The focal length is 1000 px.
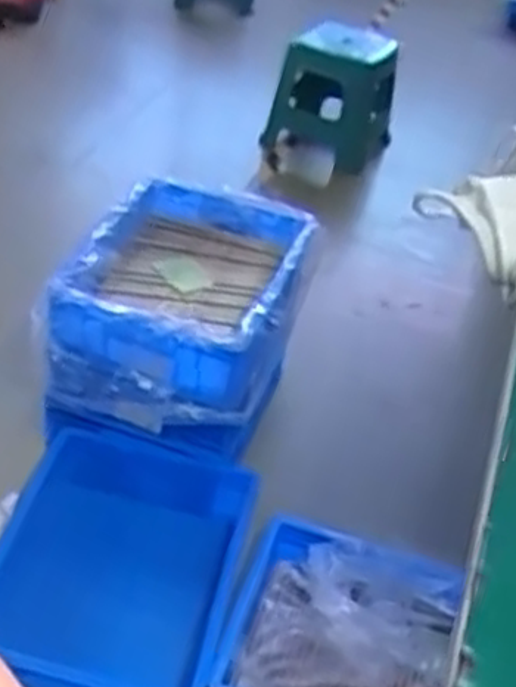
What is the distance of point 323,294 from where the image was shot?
1930 mm

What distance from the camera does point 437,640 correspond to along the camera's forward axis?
4.123 ft

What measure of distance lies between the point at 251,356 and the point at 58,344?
262 mm

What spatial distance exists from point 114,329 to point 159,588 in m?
0.397

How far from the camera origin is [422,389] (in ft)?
5.959

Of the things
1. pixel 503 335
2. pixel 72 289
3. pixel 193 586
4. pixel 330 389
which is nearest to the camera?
pixel 72 289

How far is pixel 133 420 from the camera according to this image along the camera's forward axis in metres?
1.392

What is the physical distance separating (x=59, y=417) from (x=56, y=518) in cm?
15.8

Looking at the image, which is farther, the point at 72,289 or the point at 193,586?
the point at 193,586

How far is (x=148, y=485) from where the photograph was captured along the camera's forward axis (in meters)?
1.419

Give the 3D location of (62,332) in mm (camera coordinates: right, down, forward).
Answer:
(-262, -15, 1320)

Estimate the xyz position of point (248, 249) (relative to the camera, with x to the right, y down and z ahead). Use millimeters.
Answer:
(-15, -142, 1509)

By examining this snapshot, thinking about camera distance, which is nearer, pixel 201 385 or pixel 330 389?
pixel 201 385

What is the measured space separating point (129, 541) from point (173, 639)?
0.493 ft

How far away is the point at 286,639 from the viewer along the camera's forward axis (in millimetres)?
1211

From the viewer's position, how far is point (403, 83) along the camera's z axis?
262.3 cm

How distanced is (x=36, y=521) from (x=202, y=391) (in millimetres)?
346

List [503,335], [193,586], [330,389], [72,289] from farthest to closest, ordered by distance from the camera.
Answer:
[330,389] → [503,335] → [193,586] → [72,289]

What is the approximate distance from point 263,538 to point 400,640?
0.687ft

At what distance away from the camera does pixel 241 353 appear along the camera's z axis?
126.0 centimetres

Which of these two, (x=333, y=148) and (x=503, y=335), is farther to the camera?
(x=333, y=148)

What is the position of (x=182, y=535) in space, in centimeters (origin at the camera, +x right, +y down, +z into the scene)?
(-10.9, 27.3, 141.8)

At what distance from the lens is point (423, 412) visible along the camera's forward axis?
1.802 metres
